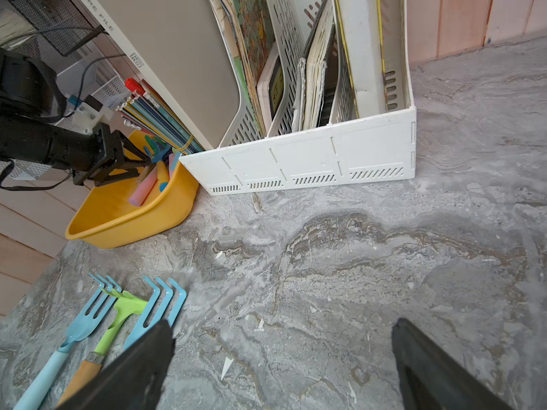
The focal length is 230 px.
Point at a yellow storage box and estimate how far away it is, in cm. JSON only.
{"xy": [123, 224], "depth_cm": 38.1}
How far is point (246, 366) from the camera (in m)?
0.235
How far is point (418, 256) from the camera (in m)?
0.229
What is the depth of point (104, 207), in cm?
49.3
